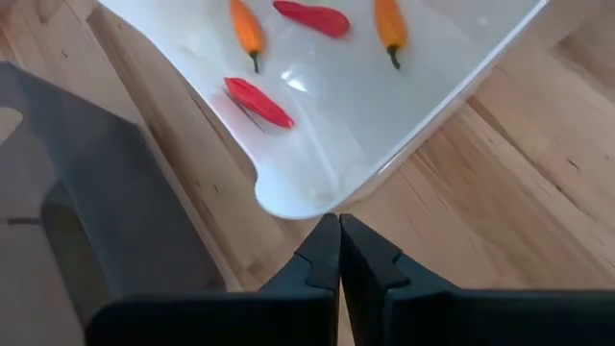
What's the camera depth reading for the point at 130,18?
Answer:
177 millimetres.
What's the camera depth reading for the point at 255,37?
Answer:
211 millimetres.
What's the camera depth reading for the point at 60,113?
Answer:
175 millimetres.
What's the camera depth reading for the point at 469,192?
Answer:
167 millimetres.
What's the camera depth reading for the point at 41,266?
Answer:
249 millimetres.
